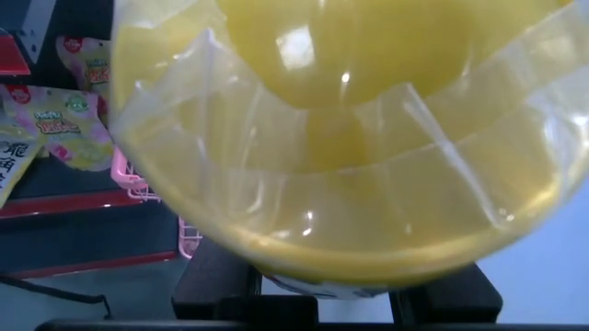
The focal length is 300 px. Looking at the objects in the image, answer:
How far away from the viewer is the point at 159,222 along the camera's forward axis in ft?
3.452

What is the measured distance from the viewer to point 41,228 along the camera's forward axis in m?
0.994

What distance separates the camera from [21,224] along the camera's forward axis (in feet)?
3.240

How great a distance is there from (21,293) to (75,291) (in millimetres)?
154

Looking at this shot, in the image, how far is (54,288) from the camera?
982 millimetres

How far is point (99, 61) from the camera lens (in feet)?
2.121

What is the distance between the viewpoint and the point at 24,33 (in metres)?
0.327

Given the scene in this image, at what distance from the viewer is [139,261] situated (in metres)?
1.016

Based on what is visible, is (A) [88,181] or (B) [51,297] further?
(B) [51,297]

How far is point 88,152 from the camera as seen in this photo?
0.644 metres

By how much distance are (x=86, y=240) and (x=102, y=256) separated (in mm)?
78

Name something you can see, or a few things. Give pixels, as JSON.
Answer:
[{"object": "canister", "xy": [350, 138]}]

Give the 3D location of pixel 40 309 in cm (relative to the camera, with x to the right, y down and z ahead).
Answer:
(-79.3, 44.4, 95.2)

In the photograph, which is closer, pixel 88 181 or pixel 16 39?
pixel 16 39

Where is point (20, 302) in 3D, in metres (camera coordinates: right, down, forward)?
(-0.854, 0.421, 0.954)

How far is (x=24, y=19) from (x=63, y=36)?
1.178 ft

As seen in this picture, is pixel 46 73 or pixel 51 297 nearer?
pixel 46 73

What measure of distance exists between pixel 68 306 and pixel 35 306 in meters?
0.095
